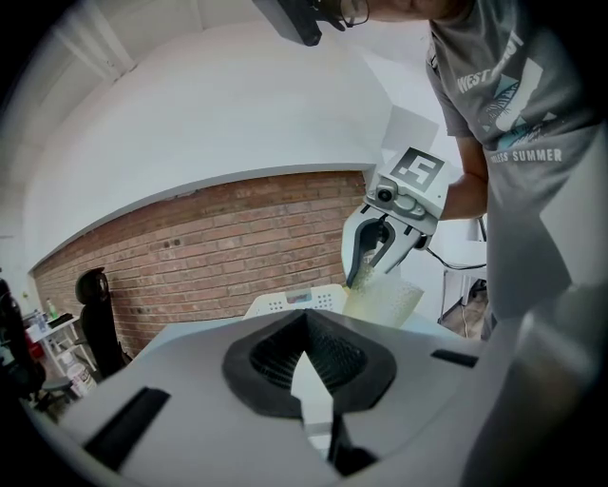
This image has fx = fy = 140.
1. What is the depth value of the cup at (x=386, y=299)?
137mm
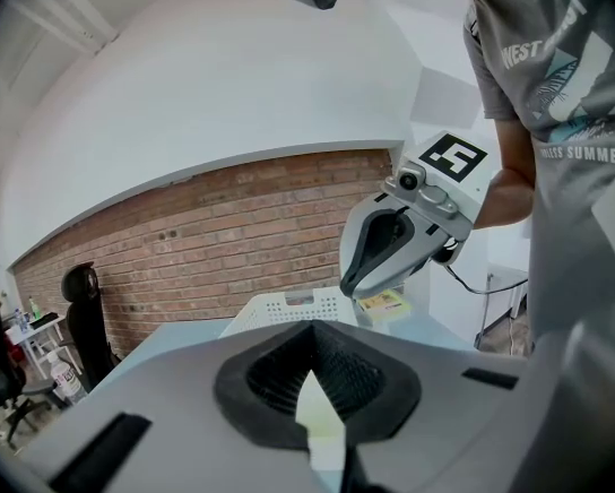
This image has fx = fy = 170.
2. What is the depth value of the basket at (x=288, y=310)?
459mm
